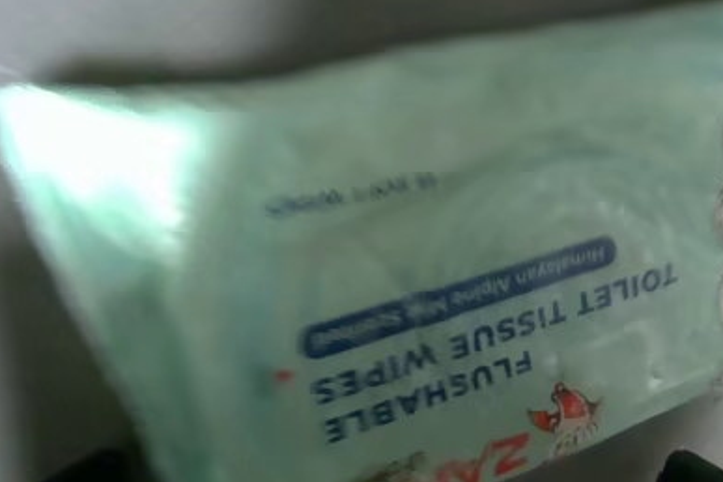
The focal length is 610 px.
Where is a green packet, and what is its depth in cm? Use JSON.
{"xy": [425, 256], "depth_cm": 8.9}
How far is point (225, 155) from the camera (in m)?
0.08
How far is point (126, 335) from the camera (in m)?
0.08
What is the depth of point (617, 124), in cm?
10.0
